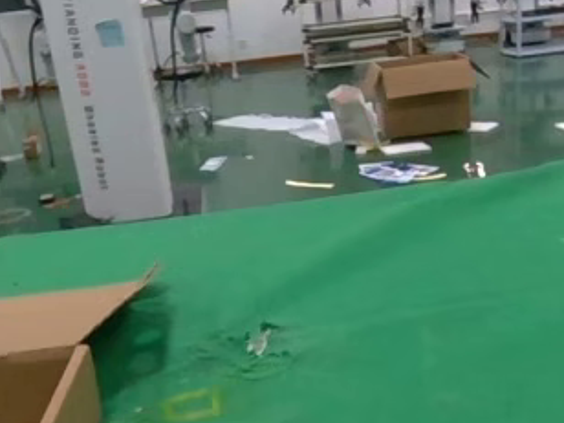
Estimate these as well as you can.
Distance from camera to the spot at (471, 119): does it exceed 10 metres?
no
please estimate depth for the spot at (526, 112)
approximately 4.24 metres
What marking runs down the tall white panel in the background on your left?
Printed lettering
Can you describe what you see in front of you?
A green surface with an open cardboard box at its left edge, and beyond it a workshop-like room with a green floor scattered with papers, another cardboard box and a tall white panel.
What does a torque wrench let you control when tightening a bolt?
How much torque is applied
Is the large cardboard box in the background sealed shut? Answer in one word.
No
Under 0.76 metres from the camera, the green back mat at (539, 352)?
yes
